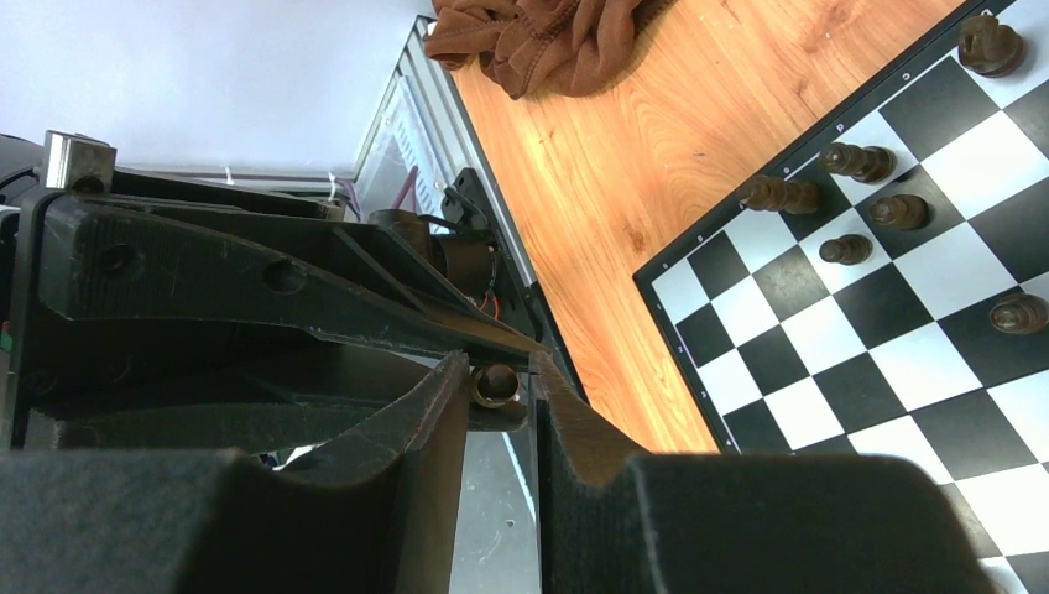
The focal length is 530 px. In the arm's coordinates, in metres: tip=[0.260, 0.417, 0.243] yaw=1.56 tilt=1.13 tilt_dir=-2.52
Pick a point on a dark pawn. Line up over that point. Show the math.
Dark pawn: pixel (1021, 309)
Spot straight below the gripper: (814, 319)
Gap right in the image ≈ 0.082 m
Gap up in the image ≈ 0.012 m
Image right, in the arm's axes = (cos(yaw), sin(yaw)) = (cos(1.56), sin(1.56)) = (0.011, 1.000)
Image up, in the arm's axes = (-sin(yaw), cos(yaw)) = (-1.000, 0.011)
Move = gap right × image right + gap up × image up = 0.082 × (0.011, 1.000) + 0.012 × (-1.000, 0.011) = (-0.011, 0.082) m
Goal = tip + move = (0.260, 0.417) + (-0.011, 0.082) = (0.249, 0.499) m
Length of the move = √((-0.011)² + 0.082²) = 0.083 m
Lined up before the move (within 0.02 m)? 0.083 ≥ 0.02, so no
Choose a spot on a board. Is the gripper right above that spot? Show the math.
Board: pixel (843, 359)
Spot straight below the gripper: (814, 319)
Gap right in the image ≈ 0.014 m
Gap up in the image ≈ -0.019 m
Image right, in the arm's axes = (cos(yaw), sin(yaw)) = (cos(1.56), sin(1.56)) = (0.011, 1.000)
Image up, in the arm's axes = (-sin(yaw), cos(yaw)) = (-1.000, 0.011)
Move = gap right × image right + gap up × image up = 0.014 × (0.011, 1.000) + (-0.019) × (-1.000, 0.011) = (0.019, 0.014) m
Goal = tip + move = (0.260, 0.417) + (0.019, 0.014) = (0.279, 0.431) m
Length of the move = √(0.019² + 0.014²) = 0.024 m
Lined up (within 0.02 m)? 0.024 ≥ 0.02, so no
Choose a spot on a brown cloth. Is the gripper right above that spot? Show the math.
Brown cloth: pixel (556, 42)
Spot straight below the gripper: (814, 319)
Gap right in the image ≈ -0.172 m
Gap up in the image ≈ 0.191 m
Image right, in the arm's axes = (cos(yaw), sin(yaw)) = (cos(1.56), sin(1.56)) = (0.011, 1.000)
Image up, in the arm's axes = (-sin(yaw), cos(yaw)) = (-1.000, 0.011)
Move = gap right × image right + gap up × image up = -0.172 × (0.011, 1.000) + 0.191 × (-1.000, 0.011) = (-0.193, -0.170) m
Goal = tip + move = (0.260, 0.417) + (-0.193, -0.170) = (0.067, 0.247) m
Length of the move = √((-0.193)² + (-0.170)²) = 0.257 m
Lined up (within 0.02 m)? 0.257 ≥ 0.02, so no
